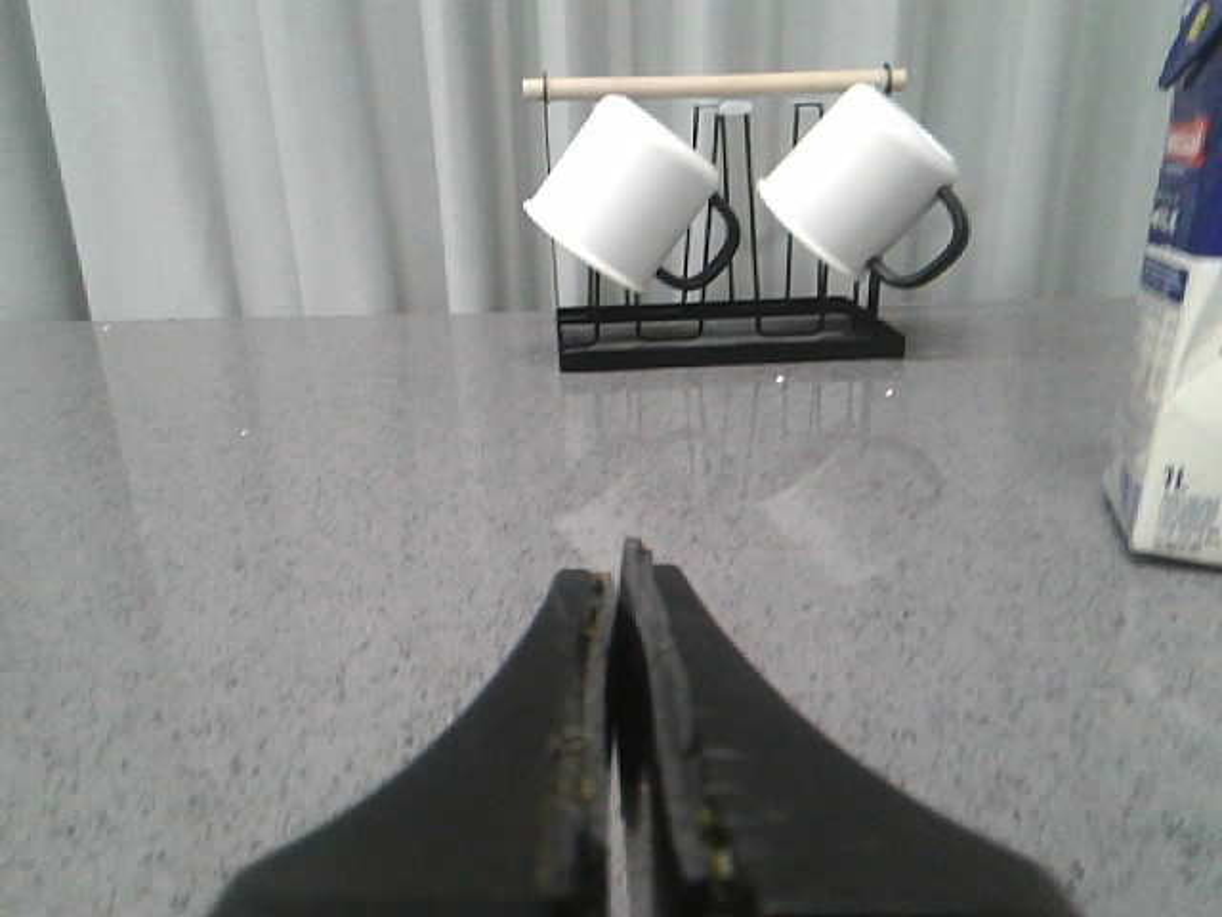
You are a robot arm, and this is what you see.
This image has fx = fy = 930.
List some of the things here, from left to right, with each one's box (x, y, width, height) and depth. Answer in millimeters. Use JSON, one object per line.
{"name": "white mug", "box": [523, 96, 216, 196], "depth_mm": 543}
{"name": "black dish rack", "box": [552, 99, 353, 274], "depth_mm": 709}
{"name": "white mug", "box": [758, 84, 212, 203], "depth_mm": 547}
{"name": "blue and white carton", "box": [1106, 0, 116, 565], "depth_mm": 336}

